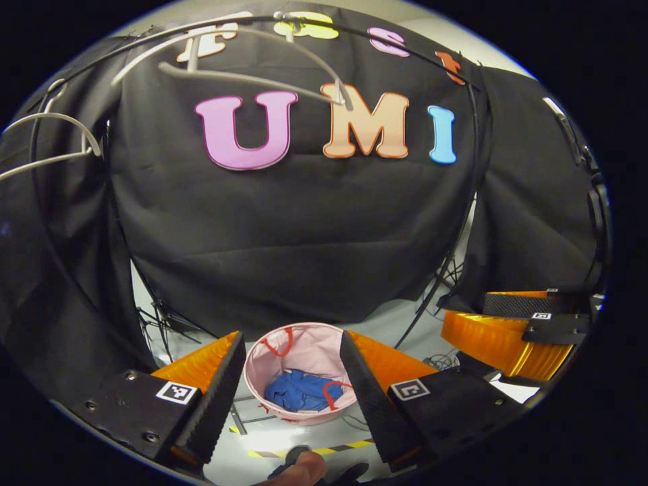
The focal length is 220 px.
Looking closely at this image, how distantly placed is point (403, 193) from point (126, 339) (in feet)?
3.856

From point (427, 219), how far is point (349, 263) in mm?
373

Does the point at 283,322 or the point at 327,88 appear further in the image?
the point at 283,322

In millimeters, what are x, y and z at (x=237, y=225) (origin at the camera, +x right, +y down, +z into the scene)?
(-274, -66, 647)

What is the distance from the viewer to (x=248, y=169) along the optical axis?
574 mm

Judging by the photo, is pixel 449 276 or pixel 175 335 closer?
pixel 175 335

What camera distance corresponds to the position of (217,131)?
489 millimetres

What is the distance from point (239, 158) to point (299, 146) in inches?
7.00

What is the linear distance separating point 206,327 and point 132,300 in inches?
16.63

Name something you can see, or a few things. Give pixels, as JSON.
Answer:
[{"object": "curved black rail", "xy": [476, 135]}, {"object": "pink laundry hamper", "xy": [318, 341]}, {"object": "blue garment", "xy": [299, 391]}]

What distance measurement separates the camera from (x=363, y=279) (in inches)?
35.67

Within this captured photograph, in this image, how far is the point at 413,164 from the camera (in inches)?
27.04

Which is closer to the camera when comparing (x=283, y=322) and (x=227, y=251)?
(x=227, y=251)

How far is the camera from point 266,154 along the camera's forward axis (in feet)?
1.838

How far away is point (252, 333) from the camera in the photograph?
962mm

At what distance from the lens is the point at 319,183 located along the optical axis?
0.649m

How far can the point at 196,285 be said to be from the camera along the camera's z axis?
2.372 ft

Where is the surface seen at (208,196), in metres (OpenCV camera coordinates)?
(-0.351, -0.167, 0.584)
